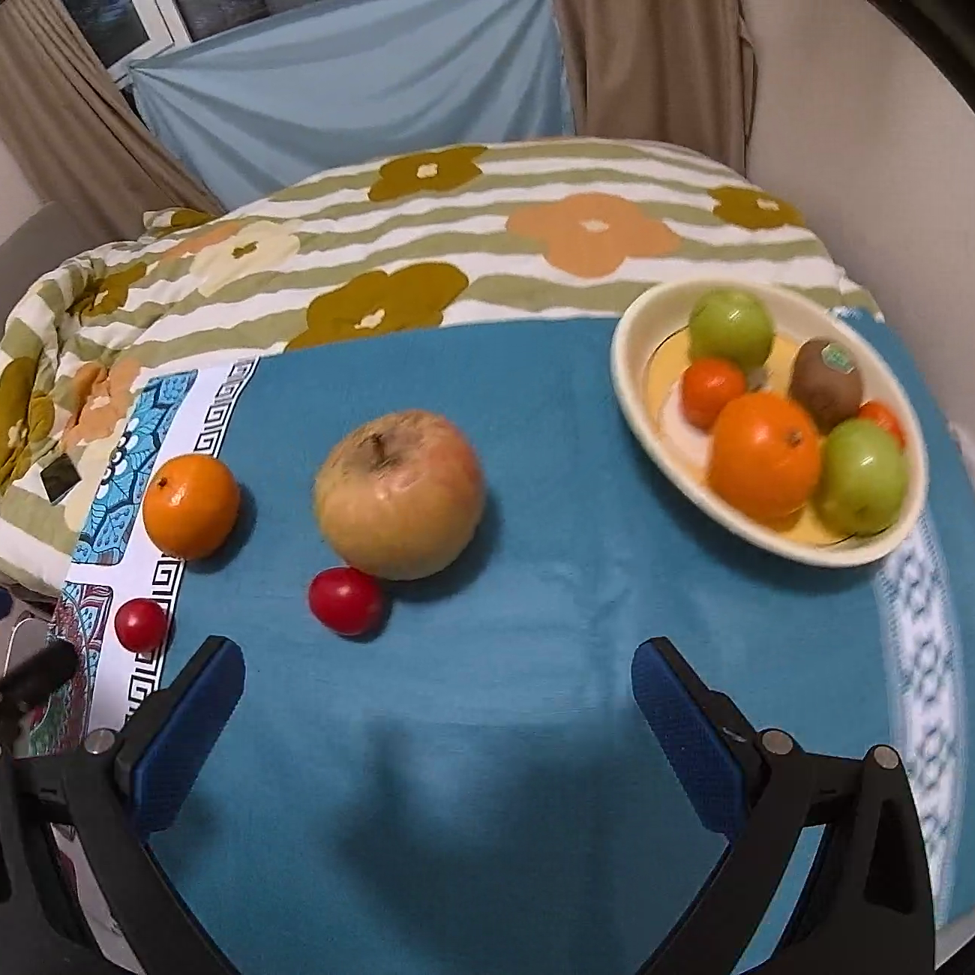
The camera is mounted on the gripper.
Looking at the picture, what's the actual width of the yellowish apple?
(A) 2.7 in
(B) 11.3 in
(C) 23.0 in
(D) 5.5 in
(A) 2.7 in
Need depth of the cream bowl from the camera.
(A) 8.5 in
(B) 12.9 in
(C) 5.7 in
(C) 5.7 in
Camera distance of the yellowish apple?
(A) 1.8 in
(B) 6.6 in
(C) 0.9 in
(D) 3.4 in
(B) 6.6 in
